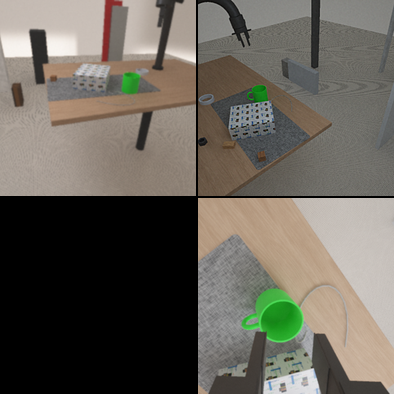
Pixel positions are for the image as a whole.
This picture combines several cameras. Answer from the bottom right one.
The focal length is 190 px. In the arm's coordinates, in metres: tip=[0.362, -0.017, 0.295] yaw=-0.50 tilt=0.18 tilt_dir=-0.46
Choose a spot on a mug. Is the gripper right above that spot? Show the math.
Mug: pixel (276, 315)
Spot straight below the gripper: (253, 270)
Offset right in the image ≈ 0.057 m
Offset up in the image ≈ -0.110 m
Image right, in the arm's axes = (cos(yaw), sin(yaw)) = (cos(-0.50), sin(-0.50)) = (0.878, -0.479)
Image up, in the arm's axes = (-sin(yaw), cos(yaw)) = (0.479, 0.878)
Move = offset right × image right + offset up × image up = 0.057 × (0.878, -0.479) + (-0.110) × (0.479, 0.878) = (-0.003, -0.124) m
New position = tip + move = (0.362, -0.017) + (-0.003, -0.124) = (0.359, -0.141) m
Length of the move = √((-0.003)² + (-0.124)²) = 0.124 m
Lined up (within 0.02 m)? 0.124 ≥ 0.02, so no
